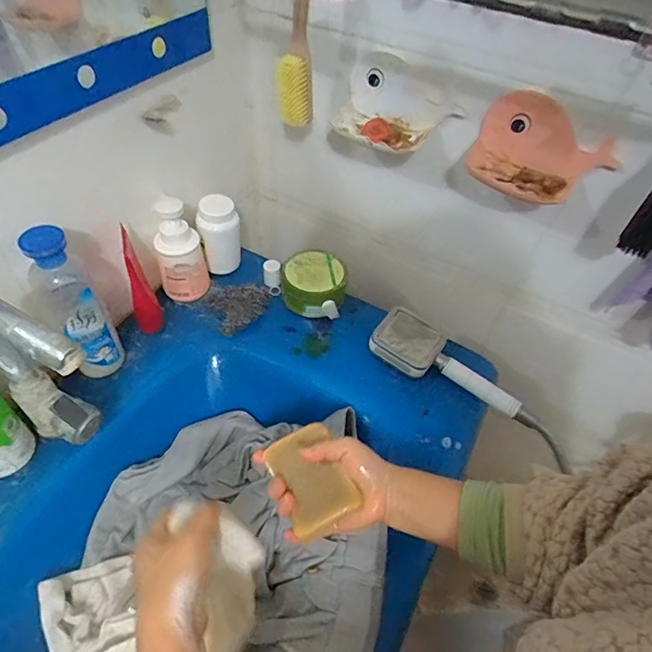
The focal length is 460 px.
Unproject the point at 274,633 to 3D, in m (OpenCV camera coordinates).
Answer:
(-0.053, 0.316, 0.470)

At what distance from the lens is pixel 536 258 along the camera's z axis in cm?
64.6

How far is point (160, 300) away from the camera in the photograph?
2.251 feet

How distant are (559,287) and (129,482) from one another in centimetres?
64.7

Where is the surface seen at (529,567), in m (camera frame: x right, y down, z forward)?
(0.166, 0.197, 0.373)

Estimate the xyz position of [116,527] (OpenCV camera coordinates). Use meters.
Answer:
(-0.259, 0.249, 0.567)

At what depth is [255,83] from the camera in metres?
0.670

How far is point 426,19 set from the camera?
1.669 ft

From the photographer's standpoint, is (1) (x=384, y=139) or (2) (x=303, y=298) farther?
(2) (x=303, y=298)

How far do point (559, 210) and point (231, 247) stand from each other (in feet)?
1.544

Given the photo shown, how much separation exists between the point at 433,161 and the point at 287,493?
0.467 meters

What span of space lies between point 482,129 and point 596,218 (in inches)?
7.04

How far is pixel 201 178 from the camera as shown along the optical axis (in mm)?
683

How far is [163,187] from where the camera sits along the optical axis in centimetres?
63.5

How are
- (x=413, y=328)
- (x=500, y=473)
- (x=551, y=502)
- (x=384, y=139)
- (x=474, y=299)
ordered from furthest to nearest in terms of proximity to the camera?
(x=500, y=473)
(x=474, y=299)
(x=413, y=328)
(x=384, y=139)
(x=551, y=502)

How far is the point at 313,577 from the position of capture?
18.93 inches

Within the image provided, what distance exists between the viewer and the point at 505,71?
1.716ft

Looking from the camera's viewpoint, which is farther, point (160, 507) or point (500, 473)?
point (500, 473)

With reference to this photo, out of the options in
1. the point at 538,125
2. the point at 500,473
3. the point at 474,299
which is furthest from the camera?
the point at 500,473

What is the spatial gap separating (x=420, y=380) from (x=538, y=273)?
0.762ft

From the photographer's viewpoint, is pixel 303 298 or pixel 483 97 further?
pixel 303 298

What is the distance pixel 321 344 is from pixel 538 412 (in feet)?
1.445

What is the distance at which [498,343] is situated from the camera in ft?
2.530
